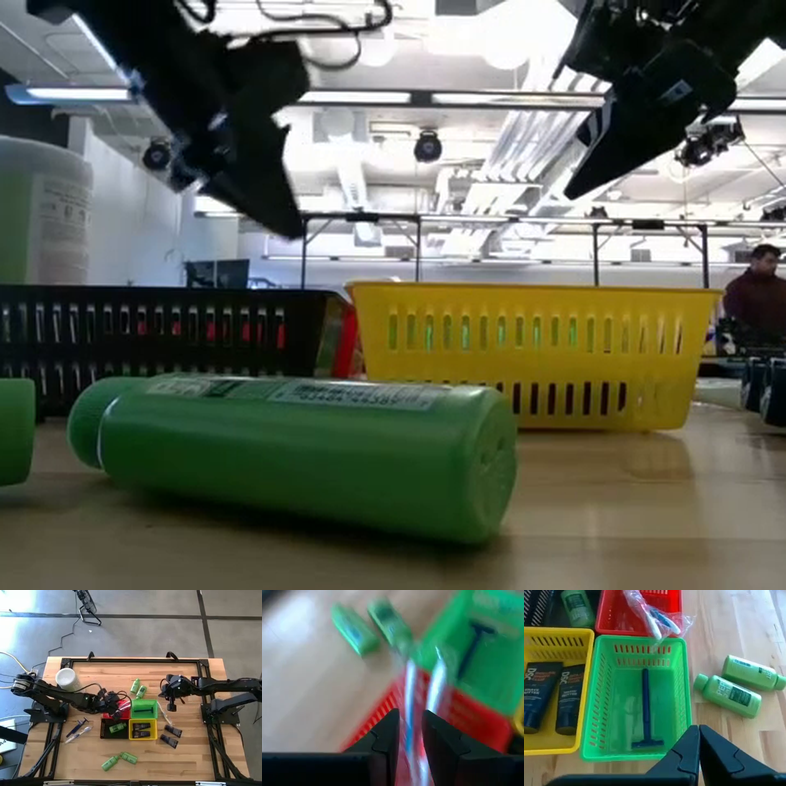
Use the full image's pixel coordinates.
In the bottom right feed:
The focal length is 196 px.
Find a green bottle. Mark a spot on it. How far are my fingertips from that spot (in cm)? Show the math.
Where the fingertips would meet: pixel (701, 731), depth ≈ 10.9 cm
Green bottle: pixel (577, 604), depth ≈ 29.5 cm
Forward = object depth − fingertip depth = 29.5 − 10.9 = 18.6 cm
Right of the fingertips ≈ -17.2 cm
Down from the fingertips ≈ -16.2 cm
Straight-line distance = √(forward² + right² + down²) = √(18.6² + (-17.2)² + (-16.2)²) = 30.1 cm
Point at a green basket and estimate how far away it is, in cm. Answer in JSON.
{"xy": [609, 688], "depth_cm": 26.8}
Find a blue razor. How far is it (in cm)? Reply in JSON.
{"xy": [646, 710], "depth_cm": 26.4}
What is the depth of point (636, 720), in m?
0.264
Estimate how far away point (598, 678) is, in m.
0.237
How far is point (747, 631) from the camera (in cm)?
35.6
